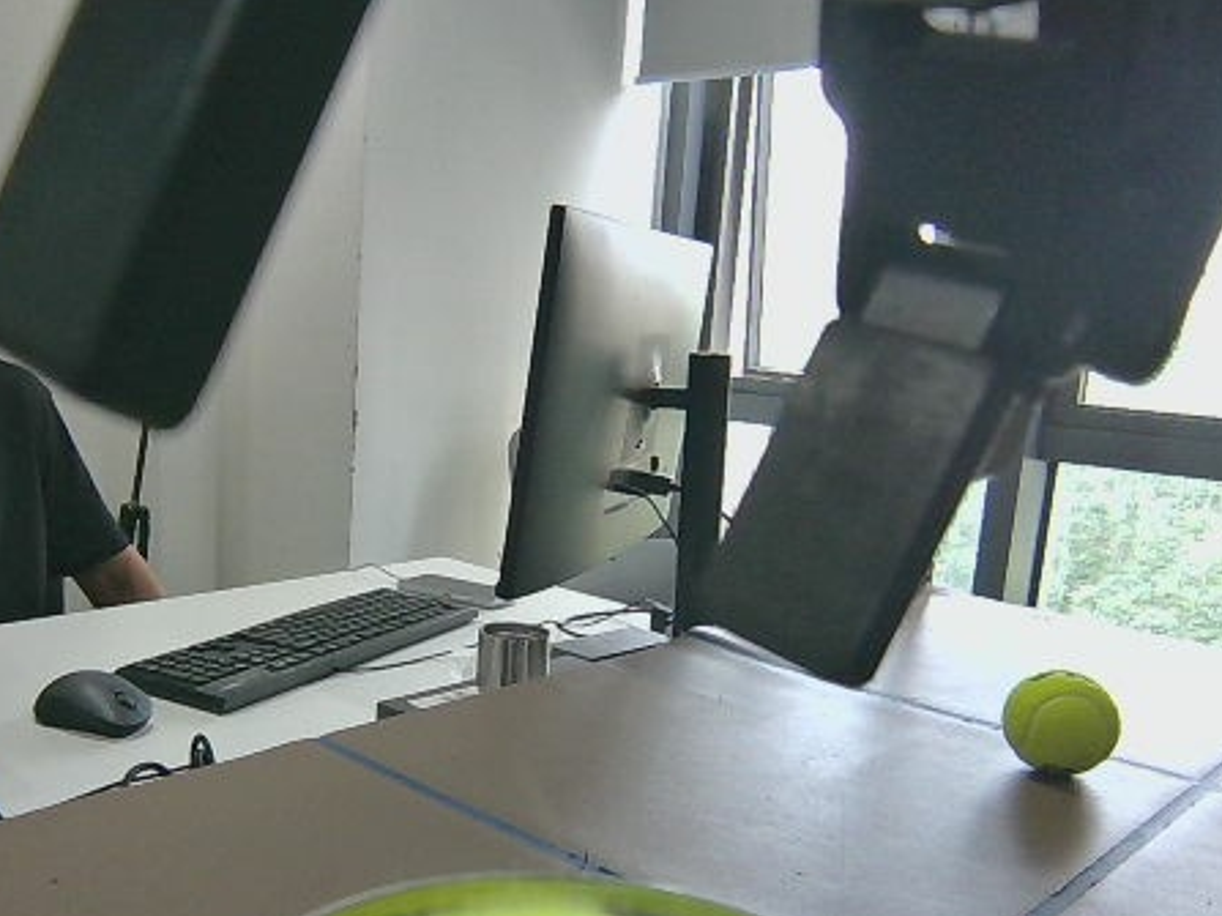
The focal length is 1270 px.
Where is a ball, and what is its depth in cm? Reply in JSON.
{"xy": [1062, 715], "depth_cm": 78.0}
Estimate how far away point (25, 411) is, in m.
1.544
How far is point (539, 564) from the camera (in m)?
1.064
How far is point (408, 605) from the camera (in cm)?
146.8
